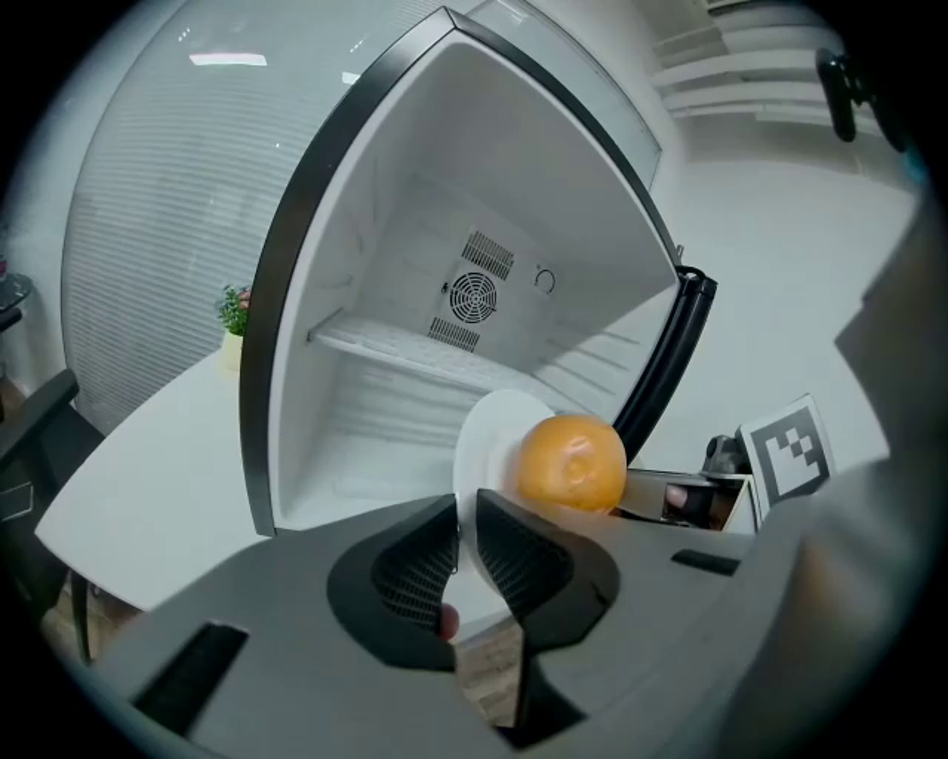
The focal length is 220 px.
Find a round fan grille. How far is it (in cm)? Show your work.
Location: (471, 291)
Opposite edges: (473, 273), (473, 322)
Size in pixels = 322 - 273 = 49 px
Physical size ≈ 7.7 cm
Depth = focal length · physical size / size in pixels = 220 · 7.7 / 49 = 34.6 cm
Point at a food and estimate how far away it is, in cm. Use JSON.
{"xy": [571, 463], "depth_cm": 11.3}
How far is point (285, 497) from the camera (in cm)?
14.5
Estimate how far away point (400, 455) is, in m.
0.310
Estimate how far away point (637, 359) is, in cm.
27.1
